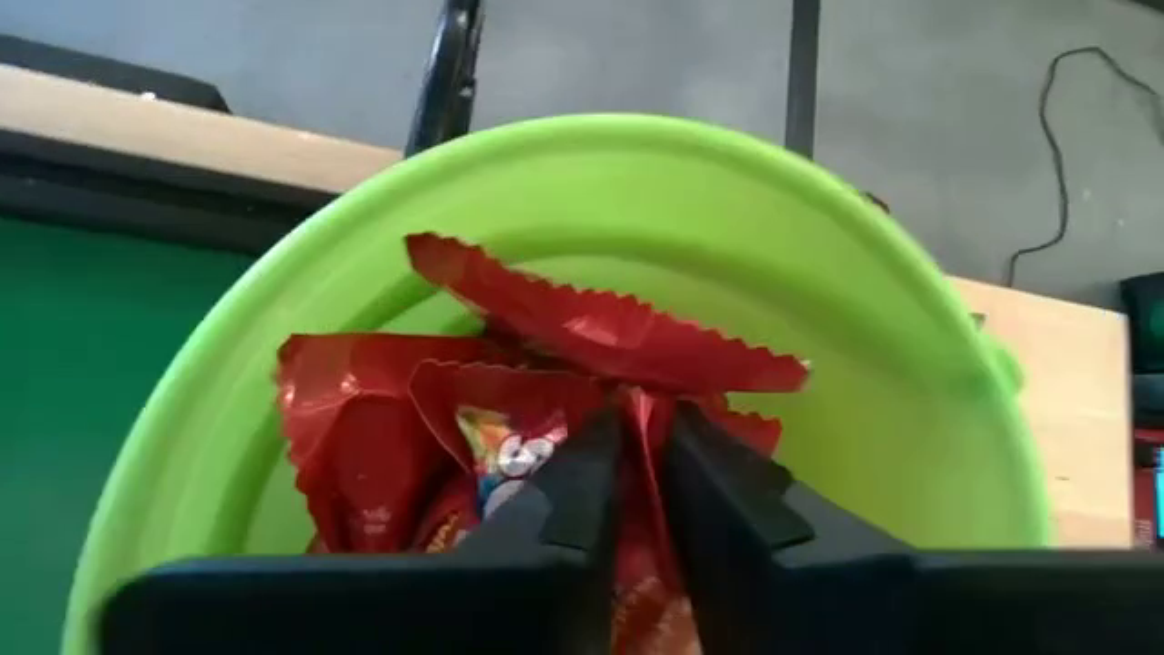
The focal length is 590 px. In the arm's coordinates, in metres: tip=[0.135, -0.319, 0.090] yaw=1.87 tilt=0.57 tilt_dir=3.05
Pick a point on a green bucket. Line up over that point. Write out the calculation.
Green bucket: at (657, 208)
Spot straight below the gripper: (553, 427)
Gap right in the picture ≈ 0.001 m
Gap up in the picture ≈ 0.041 m
Picture right, in the arm's axes = (cos(yaw), sin(yaw)) = (cos(1.87), sin(1.87)) = (-0.295, 0.956)
Picture up, in the arm's axes = (-sin(yaw), cos(yaw)) = (-0.956, -0.295)
Move = gap right × picture right + gap up × picture up = 0.001 × (-0.295, 0.956) + 0.041 × (-0.956, -0.295) = (-0.039, -0.011) m
New position = tip + move = (0.135, -0.319) + (-0.039, -0.011) = (0.096, -0.330) m
Length of the move = √((-0.039)² + (-0.011)²) = 0.041 m
Lined up already (within 0.02 m)? 0.041 ≥ 0.02, so no
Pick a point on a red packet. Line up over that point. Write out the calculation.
Red packet: at (604, 330)
Spot straight below the gripper: (553, 427)
Gap right in the picture ≈ -0.011 m, ignoring height (the point only appears right of the landing spot because of the viewpoint)
Gap up in the picture ≈ 0.016 m
Picture right, in the arm's axes = (cos(yaw), sin(yaw)) = (cos(1.87), sin(1.87)) = (-0.295, 0.956)
Picture up, in the arm's axes = (-sin(yaw), cos(yaw)) = (-0.956, -0.295)
Move = gap right × picture right + gap up × picture up = -0.011 × (-0.295, 0.956) + 0.016 × (-0.956, -0.295) = (-0.012, -0.015) m
New position = tip + move = (0.135, -0.319) + (-0.012, -0.015) = (0.123, -0.334) m
Length of the move = √((-0.012)² + (-0.015)²) = 0.019 m
Lined up already (within 0.02 m)? 0.019 < 0.02, so yes
